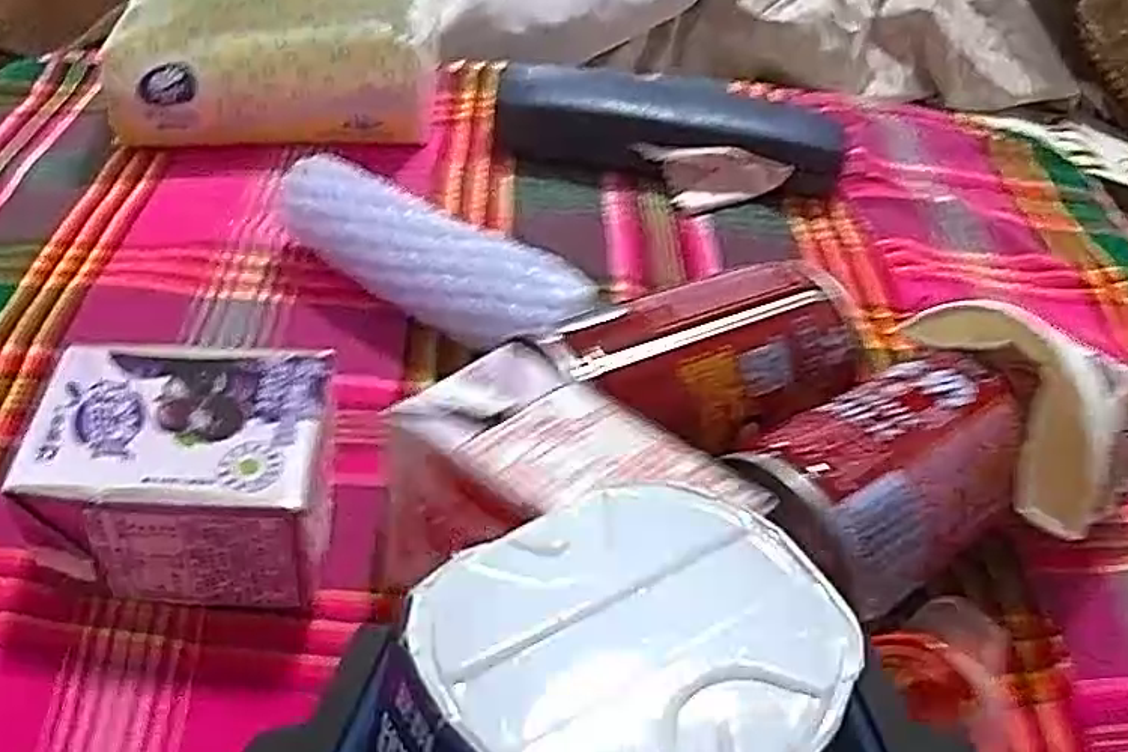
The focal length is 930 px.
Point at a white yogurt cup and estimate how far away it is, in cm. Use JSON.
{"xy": [626, 689], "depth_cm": 8.8}
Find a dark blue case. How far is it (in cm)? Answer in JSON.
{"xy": [671, 115], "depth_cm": 35.8}
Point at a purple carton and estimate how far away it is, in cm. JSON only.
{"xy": [173, 468], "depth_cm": 18.3}
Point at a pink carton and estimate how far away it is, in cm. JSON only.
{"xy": [528, 460], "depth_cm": 17.5}
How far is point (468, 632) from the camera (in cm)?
9.1
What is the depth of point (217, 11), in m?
0.325
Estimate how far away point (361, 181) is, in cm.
28.4
